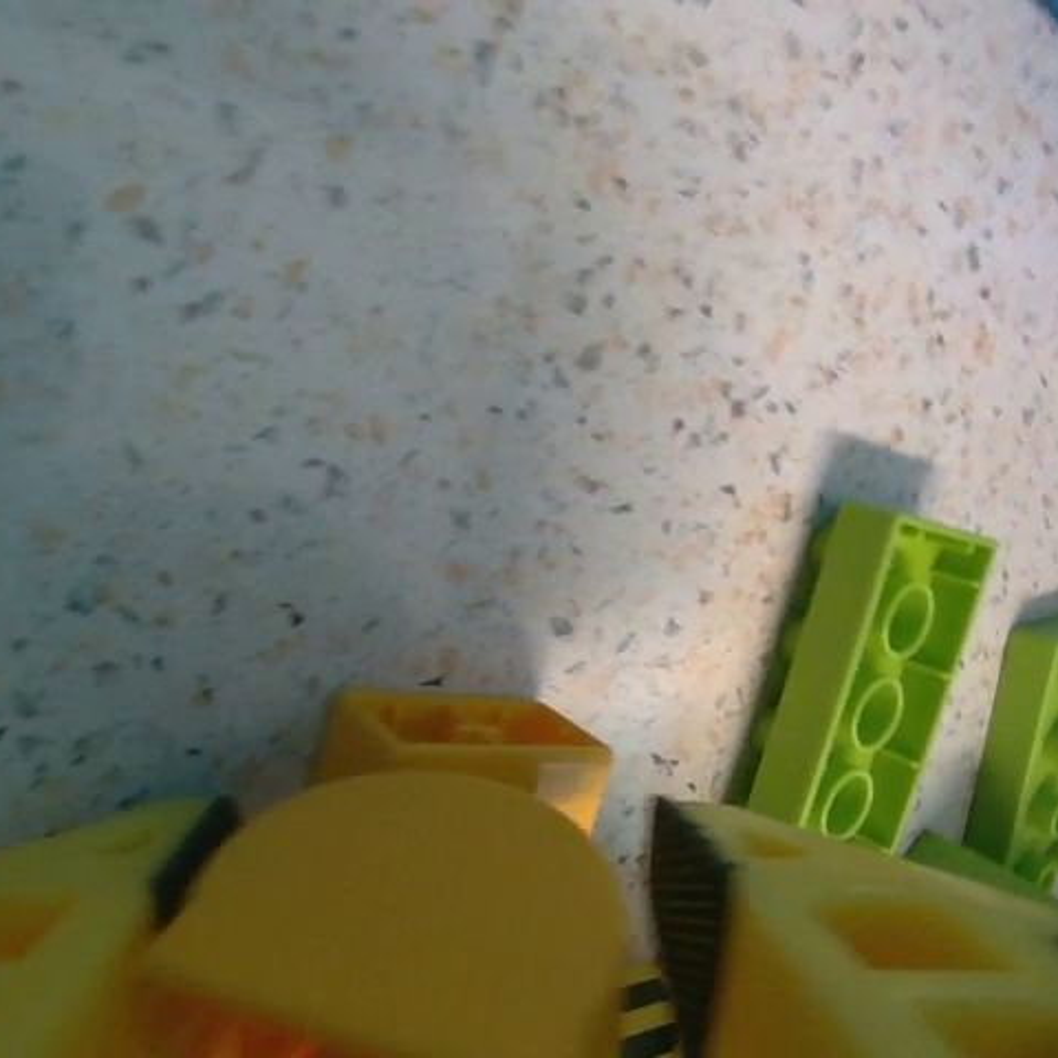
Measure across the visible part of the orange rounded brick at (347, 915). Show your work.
True span ~ 3.5 cm
Opposite edges: (179, 915), (627, 915)
Apparent span = 627 - 179 = 448 px
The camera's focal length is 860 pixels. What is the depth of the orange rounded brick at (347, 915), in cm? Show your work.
Depth = focal length * true span / apparent span = 860 * 3.5 / 448 = 6.7 cm
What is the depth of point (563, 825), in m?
0.076
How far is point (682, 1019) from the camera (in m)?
0.083
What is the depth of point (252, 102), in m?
0.079
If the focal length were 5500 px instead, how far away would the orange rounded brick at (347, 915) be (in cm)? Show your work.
Depth = focal length * true span / apparent span = 5500 * 3.5 / 448 = 43.0 cm
